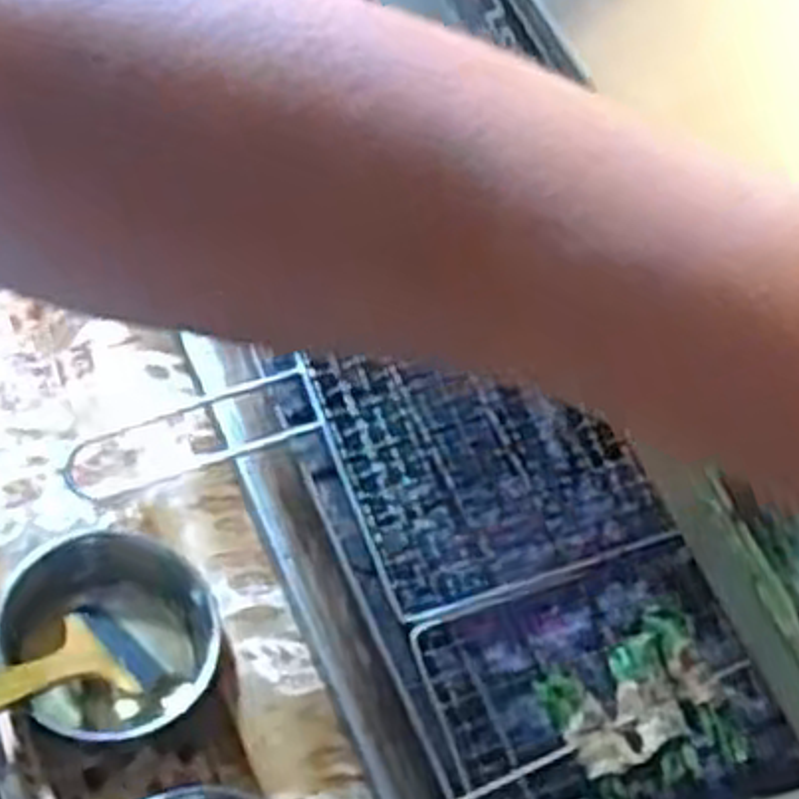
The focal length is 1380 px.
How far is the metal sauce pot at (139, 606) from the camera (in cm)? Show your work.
Opposite edges: (0, 637), (223, 637)
Actual size ≈ 14.6 cm
Size in pixels = 223 - 0 = 223 px
Depth = focal length × actual size / size in pixels = 1380 × 14.6 / 223 = 90.3 cm
